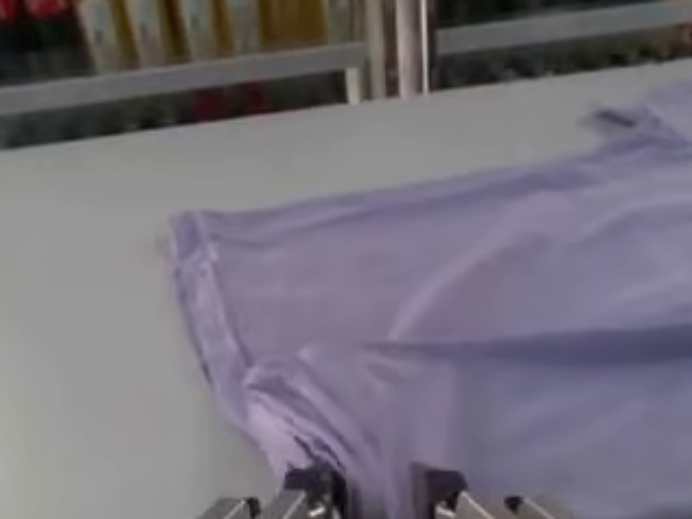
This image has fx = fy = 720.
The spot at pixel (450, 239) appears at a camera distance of 44 centimeters.
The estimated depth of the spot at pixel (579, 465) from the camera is 28 centimeters.
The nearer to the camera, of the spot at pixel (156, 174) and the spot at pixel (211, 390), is the spot at pixel (211, 390).
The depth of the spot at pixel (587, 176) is 50 centimeters.
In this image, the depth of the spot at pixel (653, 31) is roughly 151 centimeters.
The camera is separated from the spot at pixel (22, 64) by 111 centimeters.
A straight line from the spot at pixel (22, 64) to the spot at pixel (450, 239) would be 91 centimeters long.
